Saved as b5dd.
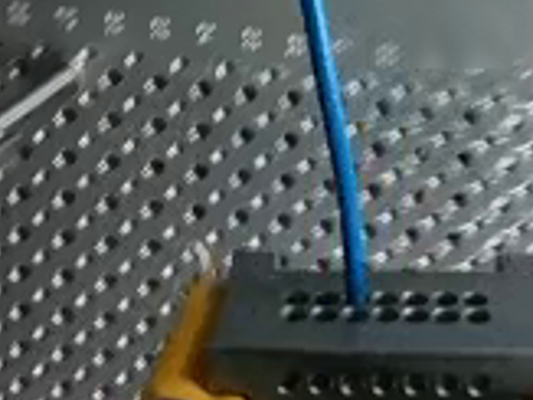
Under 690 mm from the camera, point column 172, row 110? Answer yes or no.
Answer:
Yes
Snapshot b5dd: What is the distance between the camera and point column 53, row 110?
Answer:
Looking through the camera, point column 53, row 110 is about 451 mm away.
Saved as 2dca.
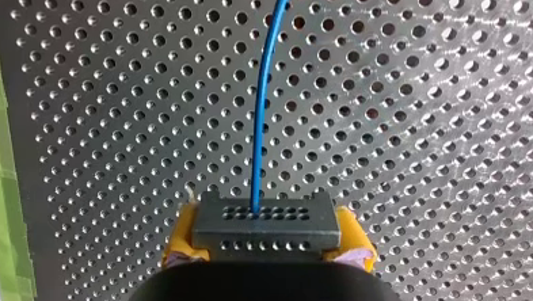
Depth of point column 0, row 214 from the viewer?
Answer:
As far as I can tell, point column 0, row 214 is 386 mm from the camera.
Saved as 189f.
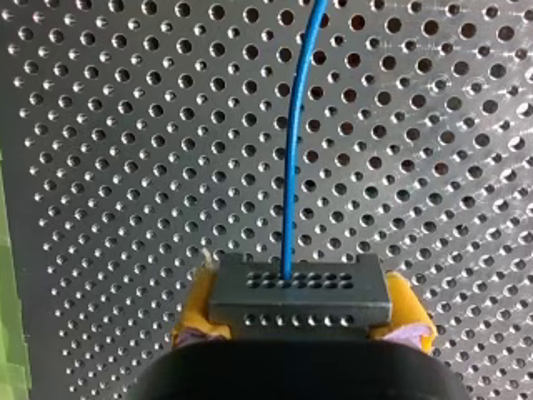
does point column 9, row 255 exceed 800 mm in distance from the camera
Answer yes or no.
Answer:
No
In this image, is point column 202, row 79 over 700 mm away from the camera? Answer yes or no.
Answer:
No
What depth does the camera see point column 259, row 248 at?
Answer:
The depth at point column 259, row 248 is 353 mm.
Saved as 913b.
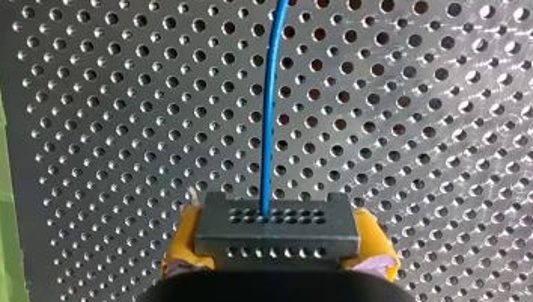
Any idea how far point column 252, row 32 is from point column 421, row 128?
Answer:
Straight-line distance, point column 252, row 32 to point column 421, row 128: 133 mm.
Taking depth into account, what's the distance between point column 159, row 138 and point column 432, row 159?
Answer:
distance from point column 159, row 138 to point column 432, row 159 is roughly 199 mm
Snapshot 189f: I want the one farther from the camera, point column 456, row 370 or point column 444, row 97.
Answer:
In terms of distance to the camera, between point column 456, row 370 and point column 444, row 97 the larger belongs to point column 456, row 370.
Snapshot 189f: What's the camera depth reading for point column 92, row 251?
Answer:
Point column 92, row 251 has a depth from the camera of 376 mm.
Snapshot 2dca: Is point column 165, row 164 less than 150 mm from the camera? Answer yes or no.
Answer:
No
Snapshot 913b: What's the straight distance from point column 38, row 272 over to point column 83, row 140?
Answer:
Point column 38, row 272 and point column 83, row 140 are 145 mm apart.
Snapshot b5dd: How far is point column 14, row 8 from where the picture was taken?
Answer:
The distance from the camera to point column 14, row 8 is 438 mm.
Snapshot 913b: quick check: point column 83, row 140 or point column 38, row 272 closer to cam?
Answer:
From the camera's viewpoint, the closer of point column 83, row 140 and point column 38, row 272 is point column 83, row 140.
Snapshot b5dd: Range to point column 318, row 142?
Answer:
Seen from the camera, point column 318, row 142 lies at a depth of 444 mm.
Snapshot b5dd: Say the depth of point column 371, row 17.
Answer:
The picture puts point column 371, row 17 at a depth of 422 mm.
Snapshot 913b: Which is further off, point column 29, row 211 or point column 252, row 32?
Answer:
Given point column 29, row 211 and point column 252, row 32, the farther one from the lens is point column 29, row 211.
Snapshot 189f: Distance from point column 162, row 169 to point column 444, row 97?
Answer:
distance from point column 444, row 97 to point column 162, row 169 is roughly 185 mm
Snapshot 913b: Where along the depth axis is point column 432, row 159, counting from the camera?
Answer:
The distance between the lens and point column 432, row 159 is 318 mm.
